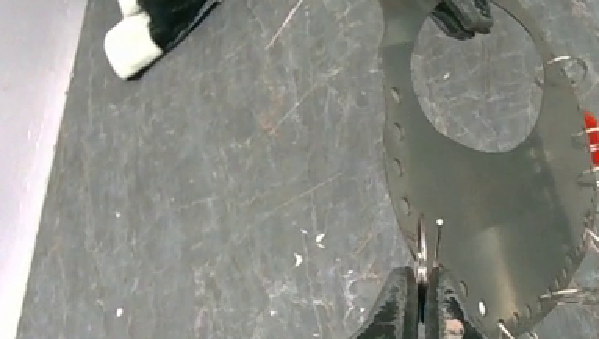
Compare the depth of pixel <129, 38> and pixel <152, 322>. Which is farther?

Pixel <129, 38>, I'd say.

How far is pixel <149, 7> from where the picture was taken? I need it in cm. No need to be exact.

About 70cm from the camera.

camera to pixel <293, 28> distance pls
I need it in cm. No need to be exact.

It's 63cm away.

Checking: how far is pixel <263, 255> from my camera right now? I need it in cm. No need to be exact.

The camera is 56cm from pixel <263, 255>.

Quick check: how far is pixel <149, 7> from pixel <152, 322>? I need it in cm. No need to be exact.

They're about 30cm apart.

